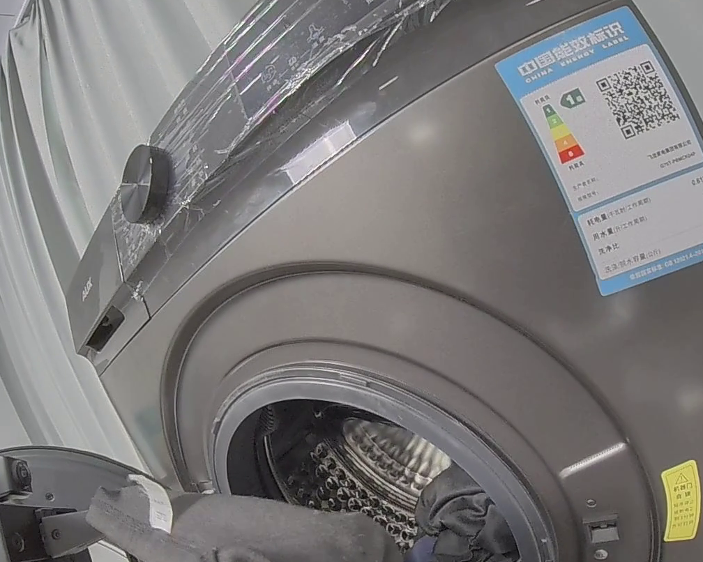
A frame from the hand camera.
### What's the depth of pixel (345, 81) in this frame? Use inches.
Roughly 7.0 inches.

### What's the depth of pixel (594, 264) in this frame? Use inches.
Roughly 5.6 inches.

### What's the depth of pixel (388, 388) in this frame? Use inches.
Roughly 8.1 inches.

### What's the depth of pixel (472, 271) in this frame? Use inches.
Roughly 6.7 inches.

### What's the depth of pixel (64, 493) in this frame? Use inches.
Roughly 10.7 inches.

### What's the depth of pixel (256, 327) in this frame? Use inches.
Roughly 9.9 inches.

